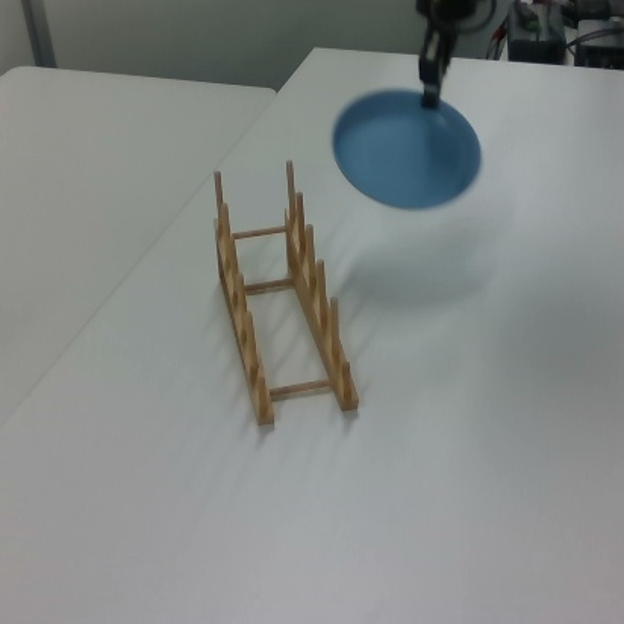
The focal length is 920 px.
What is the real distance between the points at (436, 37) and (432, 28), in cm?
1.3
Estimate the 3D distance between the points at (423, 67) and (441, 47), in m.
0.033
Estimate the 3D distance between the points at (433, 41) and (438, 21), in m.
0.024
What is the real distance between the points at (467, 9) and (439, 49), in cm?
5.7
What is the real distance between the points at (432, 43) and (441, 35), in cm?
1.4
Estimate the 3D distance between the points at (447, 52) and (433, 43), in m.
0.035
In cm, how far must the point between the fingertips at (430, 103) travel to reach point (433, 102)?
2.0
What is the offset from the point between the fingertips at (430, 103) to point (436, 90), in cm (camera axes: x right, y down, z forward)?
0.4, -1.3, -2.4
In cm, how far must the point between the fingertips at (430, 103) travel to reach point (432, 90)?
3.1
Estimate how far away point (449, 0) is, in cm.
112.4
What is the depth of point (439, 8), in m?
1.131
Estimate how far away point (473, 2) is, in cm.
113.7
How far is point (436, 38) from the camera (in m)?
1.154
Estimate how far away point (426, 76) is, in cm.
119.4
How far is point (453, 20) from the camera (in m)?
1.139
